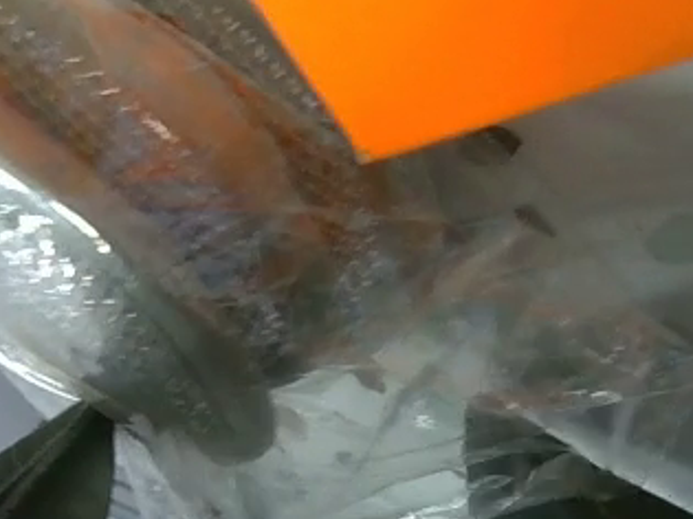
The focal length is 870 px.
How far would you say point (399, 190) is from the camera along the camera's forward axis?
0.12 metres

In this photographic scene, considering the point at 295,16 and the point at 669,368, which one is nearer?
the point at 295,16

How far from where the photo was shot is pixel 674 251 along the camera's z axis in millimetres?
109

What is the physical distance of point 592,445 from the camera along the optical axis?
0.13m

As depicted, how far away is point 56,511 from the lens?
0.11 metres

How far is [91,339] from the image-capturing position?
0.11m

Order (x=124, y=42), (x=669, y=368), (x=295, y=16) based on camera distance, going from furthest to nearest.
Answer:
(x=669, y=368) > (x=124, y=42) > (x=295, y=16)

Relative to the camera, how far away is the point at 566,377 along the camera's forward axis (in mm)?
124

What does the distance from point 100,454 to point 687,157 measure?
3.68 inches

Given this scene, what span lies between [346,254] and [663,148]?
0.130 feet

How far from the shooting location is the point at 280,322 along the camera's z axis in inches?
4.43

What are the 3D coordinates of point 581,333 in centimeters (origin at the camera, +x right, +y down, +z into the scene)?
(3.2, 1.0, 12.1)

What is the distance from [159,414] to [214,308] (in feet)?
0.08

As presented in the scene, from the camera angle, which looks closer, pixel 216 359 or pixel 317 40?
pixel 317 40

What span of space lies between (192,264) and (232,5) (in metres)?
0.03

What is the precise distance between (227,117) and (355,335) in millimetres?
35

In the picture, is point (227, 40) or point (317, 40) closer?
point (317, 40)

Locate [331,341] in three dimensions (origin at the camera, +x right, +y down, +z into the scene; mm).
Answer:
(-2, 11, 117)

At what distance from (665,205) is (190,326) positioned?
6.0cm

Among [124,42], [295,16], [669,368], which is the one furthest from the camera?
[669,368]

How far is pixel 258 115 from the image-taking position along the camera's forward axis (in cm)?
10.3

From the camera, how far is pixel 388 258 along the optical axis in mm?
115

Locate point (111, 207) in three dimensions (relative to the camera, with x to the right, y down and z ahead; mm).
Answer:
(-28, -6, 101)
